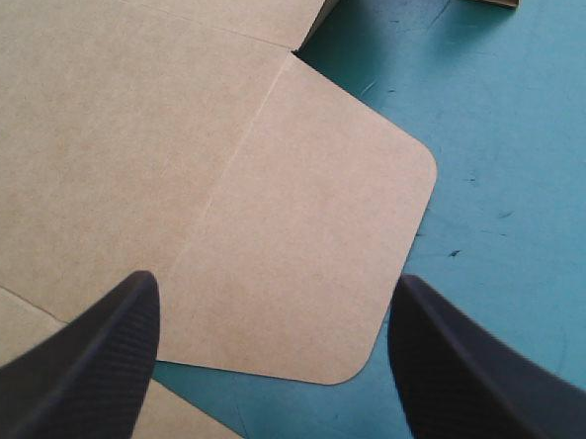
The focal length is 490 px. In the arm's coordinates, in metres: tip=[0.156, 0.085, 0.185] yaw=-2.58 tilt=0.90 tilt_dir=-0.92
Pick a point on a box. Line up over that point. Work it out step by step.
Box: pixel (103, 113)
Spot straight below the gripper: (297, 376)
Gap right in the picture ≈ -0.112 m
Gap up in the picture ≈ 0.146 m
Picture right, in the arm's axes = (cos(yaw), sin(yaw)) = (cos(-2.58), sin(-2.58)) = (-0.846, -0.533)
Picture up, in the arm's axes = (-sin(yaw), cos(yaw)) = (0.533, -0.846)
Move = gap right × picture right + gap up × picture up = -0.112 × (-0.846, -0.533) + 0.146 × (0.533, -0.846) = (0.173, -0.064) m
New position = tip + move = (0.156, 0.085) + (0.173, -0.064) = (0.329, 0.021) m
Length of the move = √(0.173² + (-0.064)²) = 0.184 m
Lined up already (within 0.02 m)? 0.184 ≥ 0.02, so no
